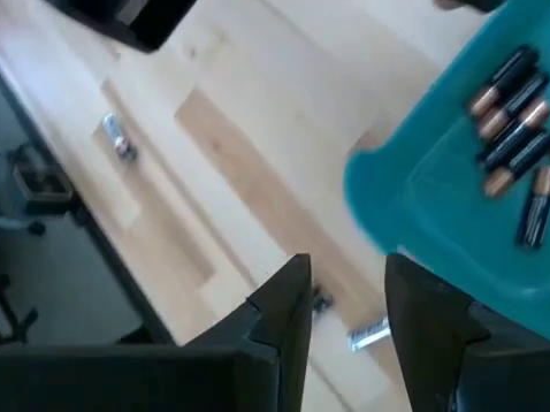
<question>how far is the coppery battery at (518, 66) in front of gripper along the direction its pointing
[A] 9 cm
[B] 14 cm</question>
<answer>B</answer>
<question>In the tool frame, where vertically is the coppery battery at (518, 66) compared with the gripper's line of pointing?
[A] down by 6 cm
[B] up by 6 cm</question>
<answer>B</answer>
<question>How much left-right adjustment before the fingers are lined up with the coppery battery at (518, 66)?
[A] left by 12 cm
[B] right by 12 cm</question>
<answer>B</answer>
